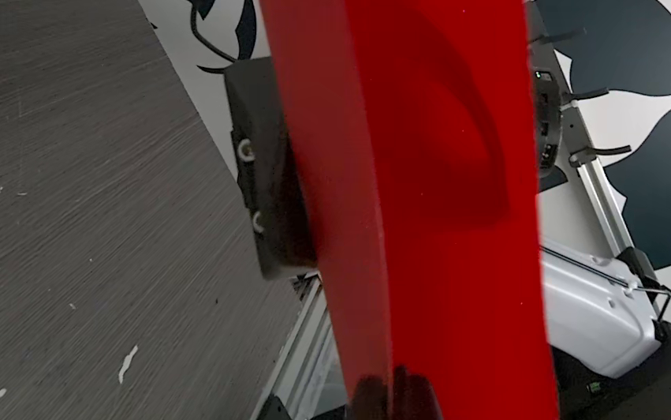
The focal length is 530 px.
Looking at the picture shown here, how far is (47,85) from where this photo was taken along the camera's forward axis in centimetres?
53.7

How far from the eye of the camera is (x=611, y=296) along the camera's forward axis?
1.149ft

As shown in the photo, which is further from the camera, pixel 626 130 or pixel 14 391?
pixel 626 130

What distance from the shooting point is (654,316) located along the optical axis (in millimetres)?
362

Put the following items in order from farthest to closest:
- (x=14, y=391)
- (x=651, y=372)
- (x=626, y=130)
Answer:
1. (x=626, y=130)
2. (x=14, y=391)
3. (x=651, y=372)

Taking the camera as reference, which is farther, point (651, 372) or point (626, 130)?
point (626, 130)

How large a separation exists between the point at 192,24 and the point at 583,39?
0.546 m

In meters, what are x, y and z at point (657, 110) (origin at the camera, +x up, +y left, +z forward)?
(0.121, -0.422, 0.644)

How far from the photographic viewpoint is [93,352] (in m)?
0.507

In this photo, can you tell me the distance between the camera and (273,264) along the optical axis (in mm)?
174

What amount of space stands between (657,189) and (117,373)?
66.7 centimetres

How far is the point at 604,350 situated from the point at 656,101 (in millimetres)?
426

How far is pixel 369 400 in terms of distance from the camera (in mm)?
91

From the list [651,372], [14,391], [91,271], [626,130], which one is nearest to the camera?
[651,372]

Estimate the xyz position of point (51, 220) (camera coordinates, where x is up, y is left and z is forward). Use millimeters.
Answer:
(-3, 248, 502)

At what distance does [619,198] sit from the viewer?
703mm

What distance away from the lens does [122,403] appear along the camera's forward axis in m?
0.520

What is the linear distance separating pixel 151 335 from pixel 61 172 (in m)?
0.171

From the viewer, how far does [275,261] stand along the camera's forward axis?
173 millimetres

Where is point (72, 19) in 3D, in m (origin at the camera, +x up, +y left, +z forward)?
(0.201, 0.289, 0.588)

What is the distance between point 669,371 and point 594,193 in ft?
1.286

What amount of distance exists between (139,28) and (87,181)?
236 millimetres
